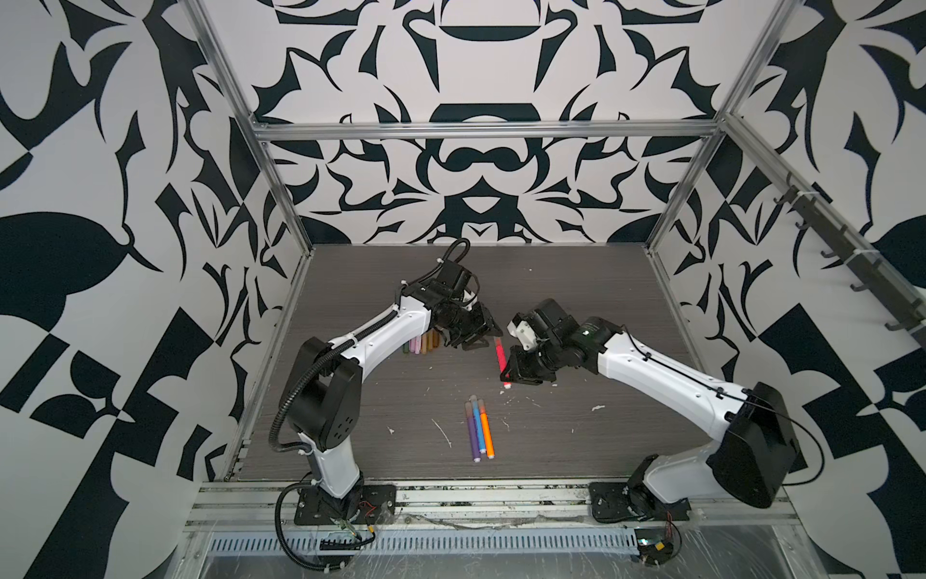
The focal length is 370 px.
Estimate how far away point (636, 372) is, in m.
0.521
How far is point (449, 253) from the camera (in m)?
0.735
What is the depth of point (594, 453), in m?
0.822
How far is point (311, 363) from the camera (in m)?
0.514
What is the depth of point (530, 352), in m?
0.706
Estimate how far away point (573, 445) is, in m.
0.842
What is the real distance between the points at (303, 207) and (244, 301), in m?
0.356
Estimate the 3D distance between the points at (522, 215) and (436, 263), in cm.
55.3
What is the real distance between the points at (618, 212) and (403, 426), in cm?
91.7
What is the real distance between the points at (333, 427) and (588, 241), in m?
1.050
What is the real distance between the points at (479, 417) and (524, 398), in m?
0.123
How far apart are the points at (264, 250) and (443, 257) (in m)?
0.613
